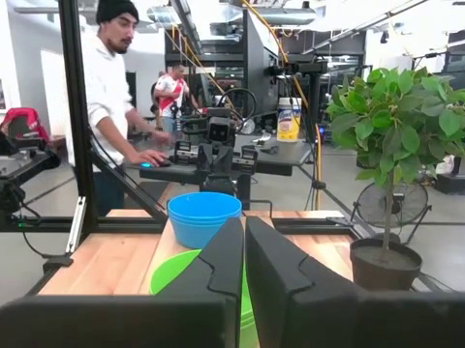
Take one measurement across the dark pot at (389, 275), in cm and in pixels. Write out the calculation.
Actual span ≈ 11.4 cm
Edge pixels: (352, 264), (420, 264)
Apparent span = 420 - 352 = 68 px
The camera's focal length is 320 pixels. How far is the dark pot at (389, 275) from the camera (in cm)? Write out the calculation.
Depth = focal length * actual span / apparent span = 320 * 11.4 / 68 = 53.6 cm
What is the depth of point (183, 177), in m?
1.30
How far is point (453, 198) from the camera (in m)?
3.66
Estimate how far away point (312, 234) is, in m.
0.87
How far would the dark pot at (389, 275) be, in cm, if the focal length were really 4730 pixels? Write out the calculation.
Depth = focal length * actual span / apparent span = 4730 * 11.4 / 68 = 793.0 cm
